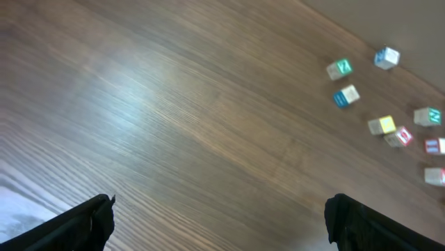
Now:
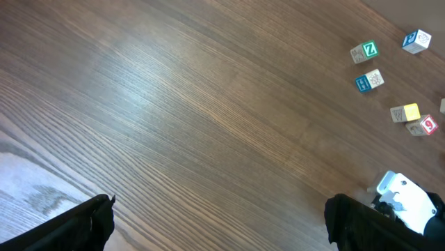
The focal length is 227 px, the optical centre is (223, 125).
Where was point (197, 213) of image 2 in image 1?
[183, 235]
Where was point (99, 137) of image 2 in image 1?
[82, 162]
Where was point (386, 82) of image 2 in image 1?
[362, 97]
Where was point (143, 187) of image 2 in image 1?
[128, 211]
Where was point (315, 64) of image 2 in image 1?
[294, 82]
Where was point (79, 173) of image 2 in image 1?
[61, 200]
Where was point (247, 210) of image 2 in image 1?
[234, 229]
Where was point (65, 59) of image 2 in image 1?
[48, 85]
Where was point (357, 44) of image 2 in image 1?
[332, 61]
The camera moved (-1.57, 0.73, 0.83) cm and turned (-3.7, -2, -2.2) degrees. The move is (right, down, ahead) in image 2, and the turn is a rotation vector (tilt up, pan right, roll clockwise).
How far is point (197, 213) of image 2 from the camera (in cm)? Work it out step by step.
Same point in image 1: (183, 235)
Lens distortion: small
Corrected for the turn = (183, 235) rotated by (3.7, 2, 2.2) degrees = (188, 215)
Disparity in x = 188 - 197 = -9 px, too small to triangulate
Depth by eye ~ 38.0 cm
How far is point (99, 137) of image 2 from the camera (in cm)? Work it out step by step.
Same point in image 1: (82, 162)
Lens distortion: small
Corrected for the turn = (82, 162) rotated by (3.7, 2, 2.2) degrees = (93, 141)
Disparity in x = 93 - 99 = -6 px, too small to triangulate
Depth by eye ~ 37.2 cm
